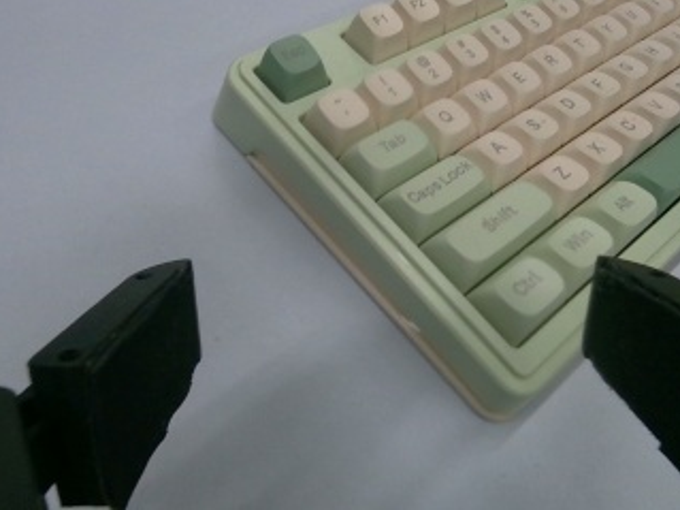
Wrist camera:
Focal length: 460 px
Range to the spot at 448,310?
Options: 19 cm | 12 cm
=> 12 cm
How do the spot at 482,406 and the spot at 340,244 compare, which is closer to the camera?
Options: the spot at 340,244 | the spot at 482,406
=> the spot at 482,406
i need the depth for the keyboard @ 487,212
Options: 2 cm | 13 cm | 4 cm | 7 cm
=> 13 cm
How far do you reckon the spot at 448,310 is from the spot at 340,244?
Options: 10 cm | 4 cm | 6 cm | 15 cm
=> 4 cm
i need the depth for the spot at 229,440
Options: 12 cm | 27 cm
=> 12 cm
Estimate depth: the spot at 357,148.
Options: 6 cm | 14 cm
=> 14 cm
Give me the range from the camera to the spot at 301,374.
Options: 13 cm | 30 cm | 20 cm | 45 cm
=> 13 cm
